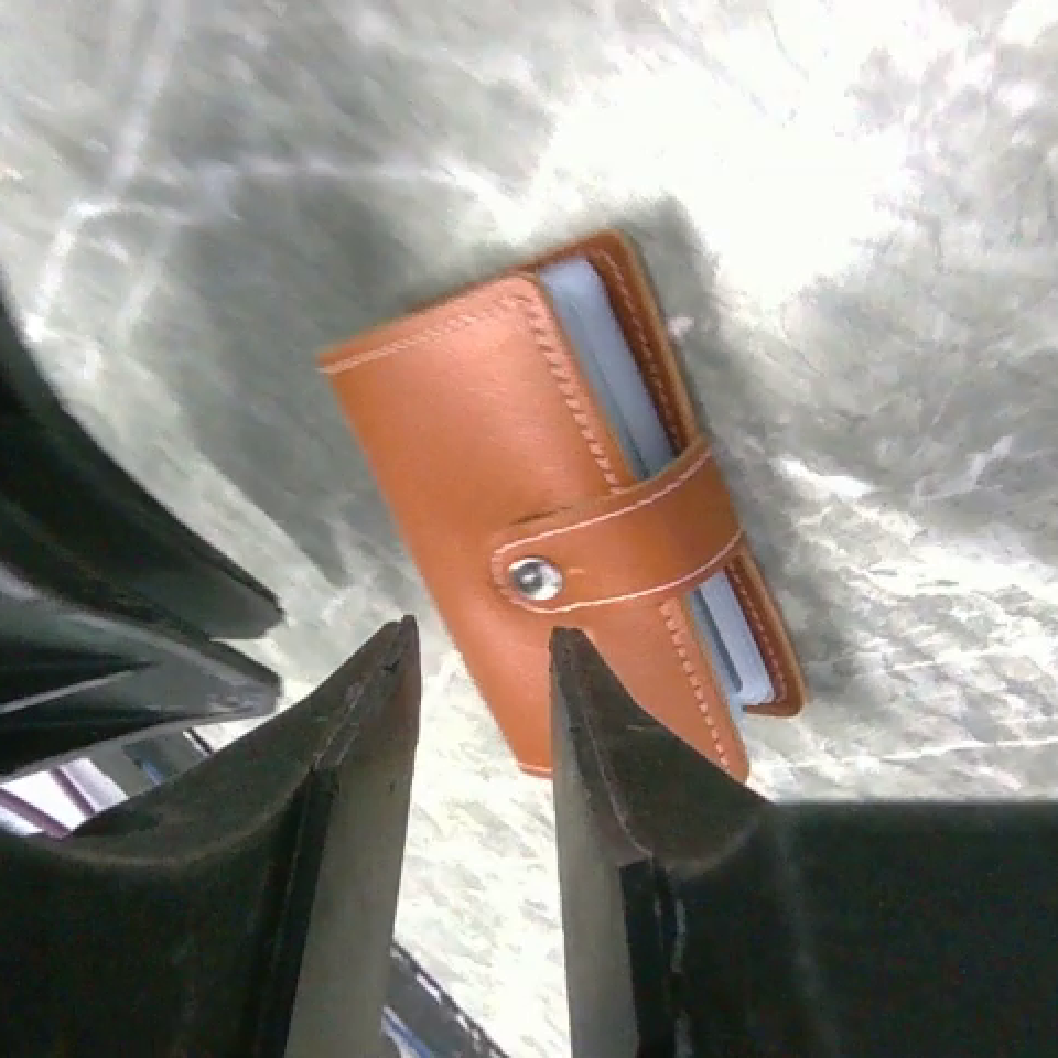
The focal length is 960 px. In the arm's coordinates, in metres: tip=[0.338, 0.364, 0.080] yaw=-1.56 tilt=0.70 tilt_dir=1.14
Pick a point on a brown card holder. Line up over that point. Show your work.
Brown card holder: at (510, 486)
Going straight down, the gripper lands at: (596, 549)
Error right in the image ~ -0.020 m
Error up in the image ~ 0.006 m
Image right, in the arm's axes = (cos(yaw), sin(yaw)) = (cos(-1.56), sin(-1.56)) = (0.011, -1.000)
Image up, in the arm's axes = (-sin(yaw), cos(yaw)) = (1.000, 0.011)
Move = error right * image right + error up * image up = -0.020 * (0.011, -1.000) + 0.006 * (1.000, 0.011) = (0.006, 0.020) m
New position = tip + move = (0.338, 0.364) + (0.006, 0.020) = (0.344, 0.384) m
Length of the move = sqrt(0.006**2 + 0.020**2) = 0.021 m
Lined up already (within 0.02 m)? 0.021 >= 0.02, so no
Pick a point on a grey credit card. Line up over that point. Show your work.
Grey credit card: at (574, 287)
Going straight down, the gripper lands at: (596, 549)
Error right in the image ~ -0.017 m
Error up in the image ~ 0.040 m
Image right, in the arm's axes = (cos(yaw), sin(yaw)) = (cos(-1.56), sin(-1.56)) = (0.011, -1.000)
Image up, in the arm's axes = (-sin(yaw), cos(yaw)) = (1.000, 0.011)
Move = error right * image right + error up * image up = -0.017 * (0.011, -1.000) + 0.040 * (1.000, 0.011) = (0.040, 0.017) m
New position = tip + move = (0.338, 0.364) + (0.040, 0.017) = (0.378, 0.381) m
Length of the move = sqrt(0.040**2 + 0.017**2) = 0.043 m
Lined up already (within 0.02 m)? 0.043 >= 0.02, so no
